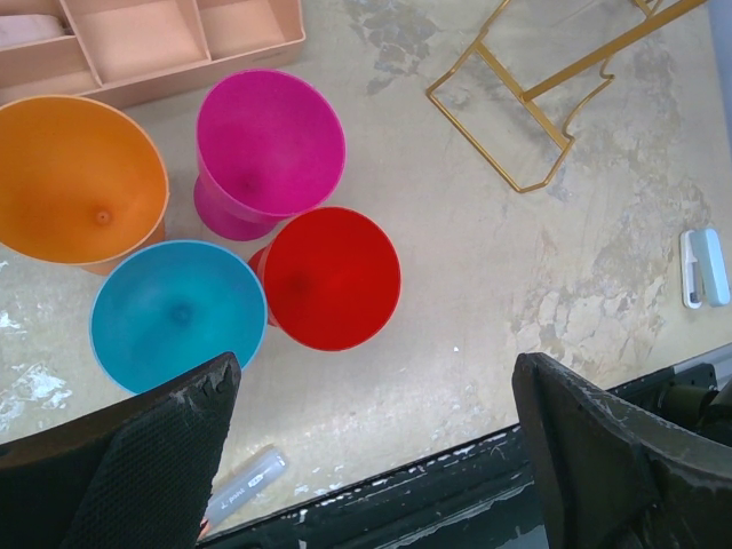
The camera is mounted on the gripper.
Sideways direction for the orange cup located at 63,180 to reach alignment with the gripper, in image terms: right.
For the blue cup located at 181,302 to line up with the gripper, a person would need to move it in this view to the right.
In image terms, the vertical direction the blue cup located at 181,302 must move to reach the orange cup located at 63,180 is up.
